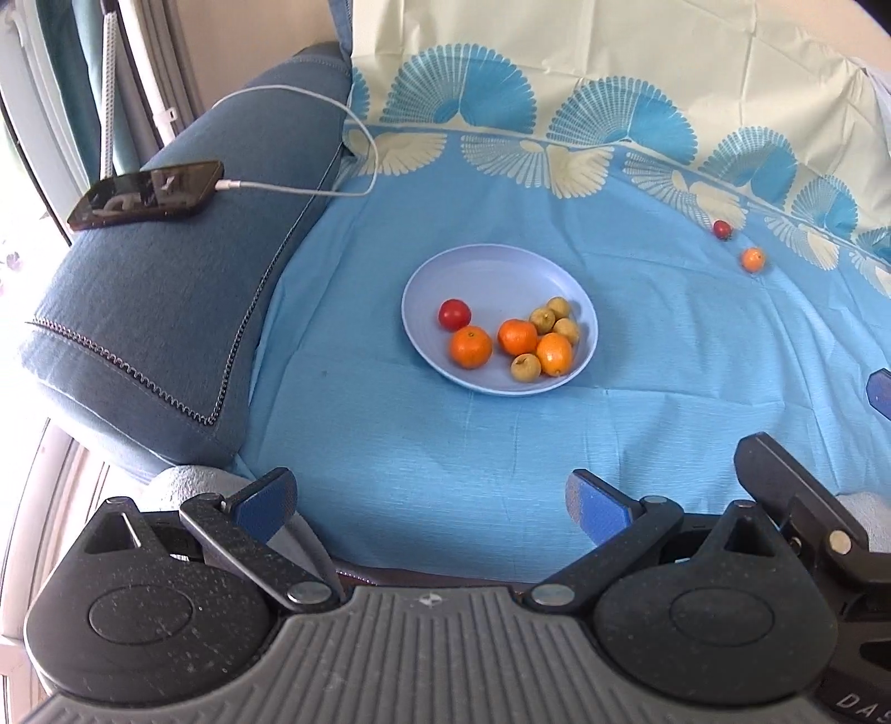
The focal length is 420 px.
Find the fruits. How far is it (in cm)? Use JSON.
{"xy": [515, 337], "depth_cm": 36.2}
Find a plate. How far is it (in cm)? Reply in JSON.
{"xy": [495, 267], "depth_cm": 43.8}
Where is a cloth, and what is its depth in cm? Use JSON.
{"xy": [424, 435], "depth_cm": 33.8}
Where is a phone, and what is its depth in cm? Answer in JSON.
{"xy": [146, 193], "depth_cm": 27.1}
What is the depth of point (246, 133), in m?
0.37
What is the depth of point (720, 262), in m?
0.47
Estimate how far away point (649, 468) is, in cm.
31.8
